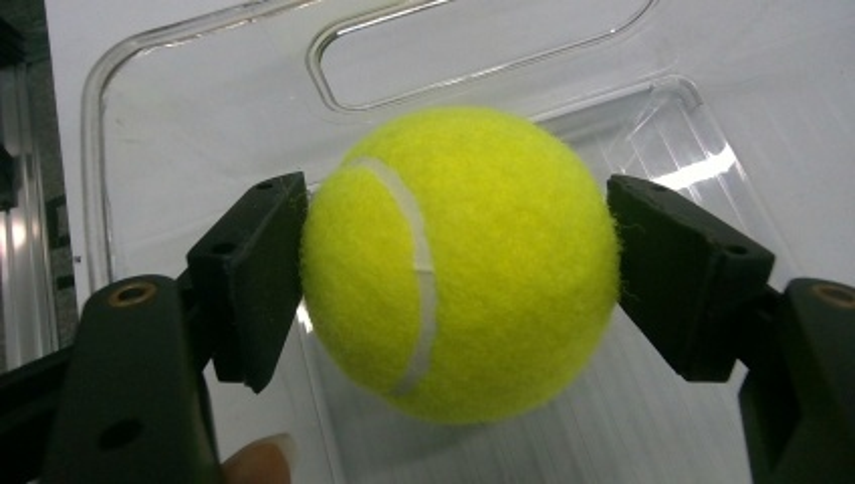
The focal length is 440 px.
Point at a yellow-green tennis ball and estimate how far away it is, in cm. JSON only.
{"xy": [460, 243], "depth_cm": 8.0}
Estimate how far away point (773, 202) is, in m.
0.14
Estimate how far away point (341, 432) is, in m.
0.13
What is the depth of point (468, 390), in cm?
8.6
